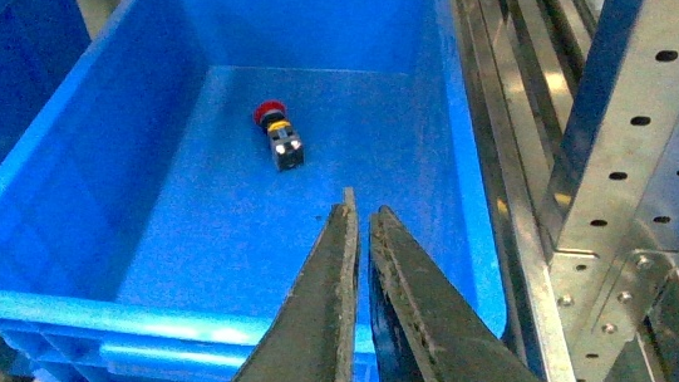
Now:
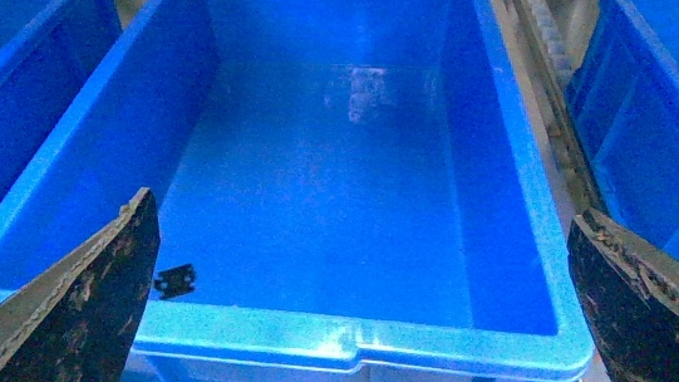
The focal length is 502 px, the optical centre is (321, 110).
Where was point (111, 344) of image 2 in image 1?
on the gripper
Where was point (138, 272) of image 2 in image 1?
on the gripper
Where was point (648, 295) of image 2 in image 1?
on the gripper
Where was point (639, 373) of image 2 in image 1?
on the gripper
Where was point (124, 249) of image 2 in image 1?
on the gripper
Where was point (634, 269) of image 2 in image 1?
on the gripper
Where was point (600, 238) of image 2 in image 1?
on the gripper
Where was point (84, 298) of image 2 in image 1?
on the gripper
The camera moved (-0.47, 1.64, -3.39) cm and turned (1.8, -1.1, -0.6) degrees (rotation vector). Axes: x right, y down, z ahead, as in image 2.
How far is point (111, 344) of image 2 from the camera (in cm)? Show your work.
In image 1: it moves with the camera, so can't triangulate
Estimated depth ≈ 8.3 cm
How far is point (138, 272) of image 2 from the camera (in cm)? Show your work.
In image 1: it moves with the camera, so can't triangulate
Estimated depth ≈ 9.0 cm
